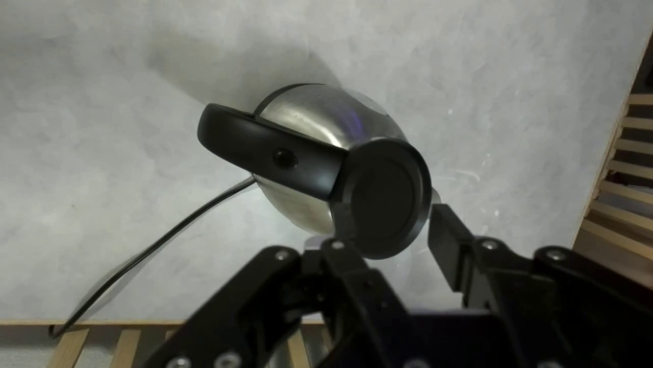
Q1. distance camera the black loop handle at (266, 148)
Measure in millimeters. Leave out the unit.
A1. 267

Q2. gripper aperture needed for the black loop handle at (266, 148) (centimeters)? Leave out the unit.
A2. 3.9

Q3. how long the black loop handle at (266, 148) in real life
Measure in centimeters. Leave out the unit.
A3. 11.4

